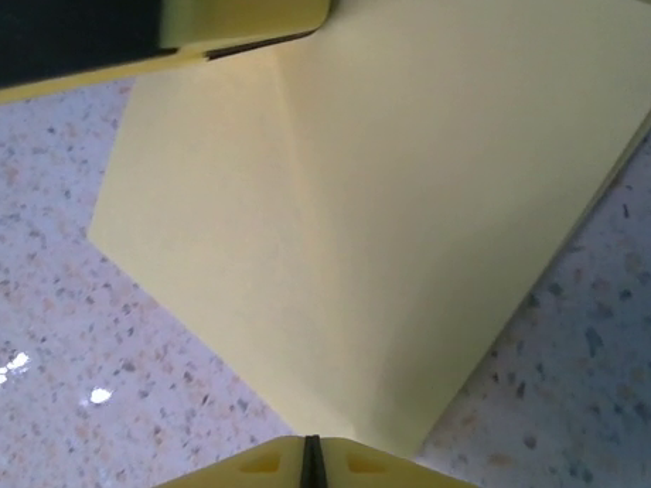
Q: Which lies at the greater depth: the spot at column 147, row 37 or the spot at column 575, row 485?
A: spot at column 575, row 485
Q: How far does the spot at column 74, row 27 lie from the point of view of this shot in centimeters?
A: 6.4
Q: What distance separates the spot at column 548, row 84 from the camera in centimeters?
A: 8.6
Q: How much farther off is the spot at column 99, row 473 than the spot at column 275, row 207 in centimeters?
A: 4.0
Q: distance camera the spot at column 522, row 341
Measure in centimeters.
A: 9.3
